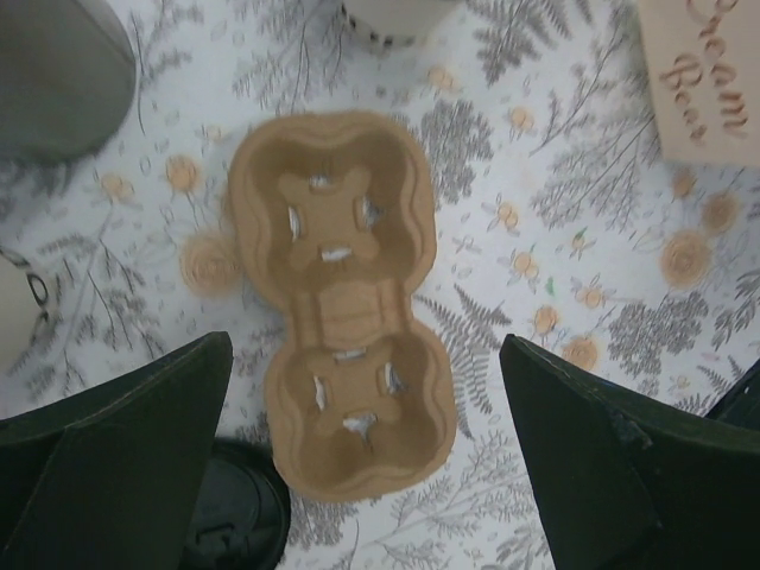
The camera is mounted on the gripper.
What lateral offset separates the black lid at pixel (x=241, y=515) from the gripper's fingertips? Round it. Reply in plain English. Centering the tool tip on the black lid at pixel (x=241, y=515) calls for a sideways translation of 0.08 meters to the left.
Looking at this frame, how far are the fingertips from the brown pulp cup carrier at pixel (x=330, y=190)? Round it. Reply in plain English. The distance separating the brown pulp cup carrier at pixel (x=330, y=190) from the fingertips is 0.16 meters.
